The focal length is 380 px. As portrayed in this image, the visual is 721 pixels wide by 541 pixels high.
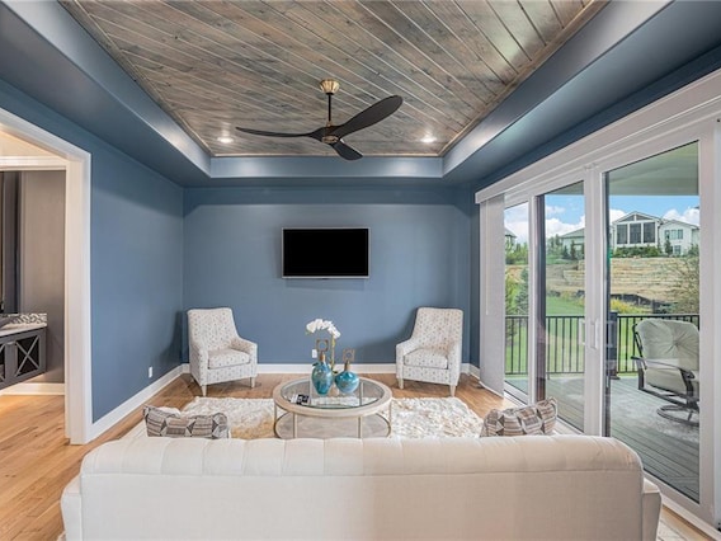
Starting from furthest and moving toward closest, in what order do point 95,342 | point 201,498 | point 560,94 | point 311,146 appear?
point 311,146, point 95,342, point 560,94, point 201,498

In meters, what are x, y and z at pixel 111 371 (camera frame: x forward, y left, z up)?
(3.55, 2.39, -0.97)

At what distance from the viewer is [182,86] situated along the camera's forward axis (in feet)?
9.72

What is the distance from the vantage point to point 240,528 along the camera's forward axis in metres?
1.27

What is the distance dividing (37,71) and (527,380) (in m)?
4.87

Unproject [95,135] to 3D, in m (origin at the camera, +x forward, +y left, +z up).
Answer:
(3.29, 2.36, 1.20)

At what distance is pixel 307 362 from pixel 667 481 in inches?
155

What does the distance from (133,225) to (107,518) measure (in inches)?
136

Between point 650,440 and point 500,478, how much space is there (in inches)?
85.2

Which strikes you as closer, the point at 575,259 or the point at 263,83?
the point at 263,83

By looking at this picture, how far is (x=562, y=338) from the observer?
3.68 m

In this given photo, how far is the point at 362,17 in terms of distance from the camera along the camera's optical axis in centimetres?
216

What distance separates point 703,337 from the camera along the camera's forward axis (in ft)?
7.44

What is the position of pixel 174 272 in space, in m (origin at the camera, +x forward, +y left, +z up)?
(5.09, 2.54, -0.03)

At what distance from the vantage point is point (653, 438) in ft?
9.07

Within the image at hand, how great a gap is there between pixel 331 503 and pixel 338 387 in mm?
1952

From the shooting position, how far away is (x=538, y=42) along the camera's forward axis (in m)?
2.48

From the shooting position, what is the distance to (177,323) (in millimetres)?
5190

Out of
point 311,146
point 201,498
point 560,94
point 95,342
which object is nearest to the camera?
point 201,498

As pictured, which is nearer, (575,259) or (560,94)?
(560,94)

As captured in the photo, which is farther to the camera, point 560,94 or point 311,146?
point 311,146

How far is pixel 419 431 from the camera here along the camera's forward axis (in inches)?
136

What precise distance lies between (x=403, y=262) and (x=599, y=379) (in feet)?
9.50
